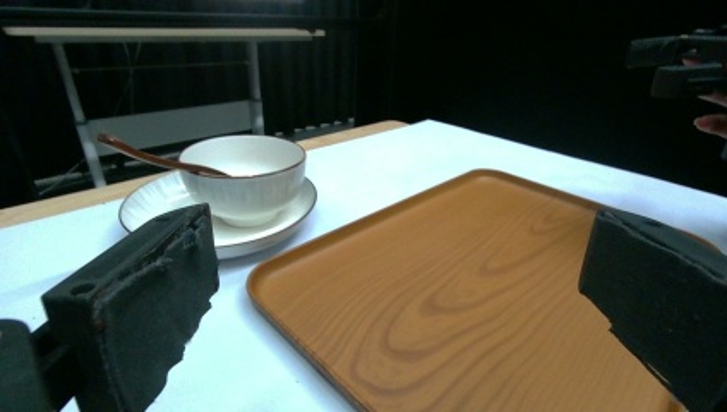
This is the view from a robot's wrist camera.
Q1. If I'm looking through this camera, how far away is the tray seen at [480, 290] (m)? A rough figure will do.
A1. Measured from the camera, the tray seen at [480, 290] is 0.30 metres away.

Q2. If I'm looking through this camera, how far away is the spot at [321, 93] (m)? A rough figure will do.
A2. Measured from the camera, the spot at [321, 93] is 2.73 metres away.

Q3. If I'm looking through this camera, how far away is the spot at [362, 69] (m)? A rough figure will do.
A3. Measured from the camera, the spot at [362, 69] is 1.69 metres away.

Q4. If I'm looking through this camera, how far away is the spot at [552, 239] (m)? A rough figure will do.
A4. Measured from the camera, the spot at [552, 239] is 0.37 metres away.

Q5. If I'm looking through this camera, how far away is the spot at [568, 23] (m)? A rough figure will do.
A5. Measured from the camera, the spot at [568, 23] is 1.08 metres away.

